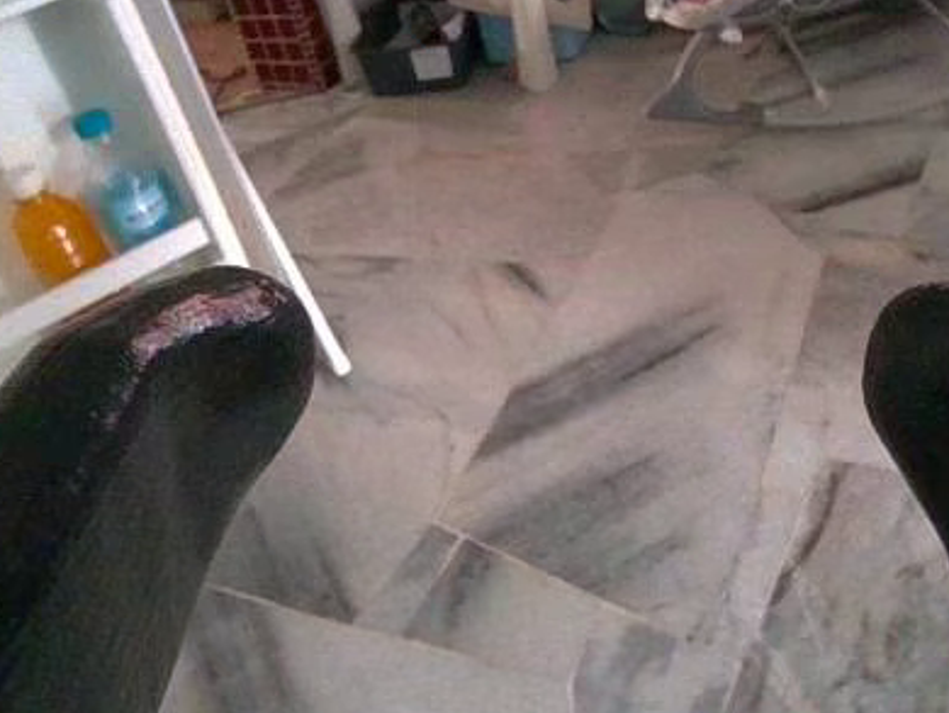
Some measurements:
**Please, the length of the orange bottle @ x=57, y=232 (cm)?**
10.2 cm.

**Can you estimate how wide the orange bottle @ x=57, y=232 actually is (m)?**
0.057 m.

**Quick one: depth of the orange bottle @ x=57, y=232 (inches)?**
32.3 in.

